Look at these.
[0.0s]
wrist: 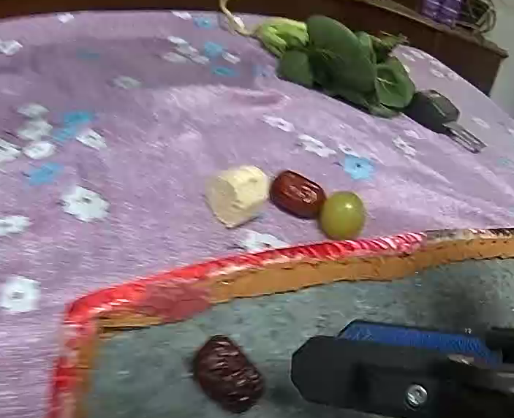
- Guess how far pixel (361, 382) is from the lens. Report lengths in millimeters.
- 107 mm
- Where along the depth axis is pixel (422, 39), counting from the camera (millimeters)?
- 1343 mm
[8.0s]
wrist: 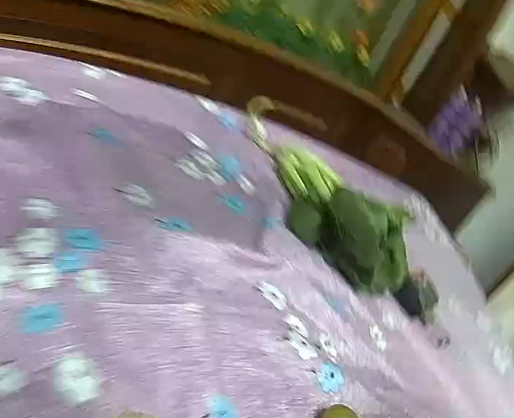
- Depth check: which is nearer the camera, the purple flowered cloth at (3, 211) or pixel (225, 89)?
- the purple flowered cloth at (3, 211)
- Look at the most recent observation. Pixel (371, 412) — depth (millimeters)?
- 284 mm
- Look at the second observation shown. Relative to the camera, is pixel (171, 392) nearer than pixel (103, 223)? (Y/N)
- Y
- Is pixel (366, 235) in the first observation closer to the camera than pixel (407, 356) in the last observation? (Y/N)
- Y
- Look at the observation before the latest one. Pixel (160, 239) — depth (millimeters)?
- 209 mm
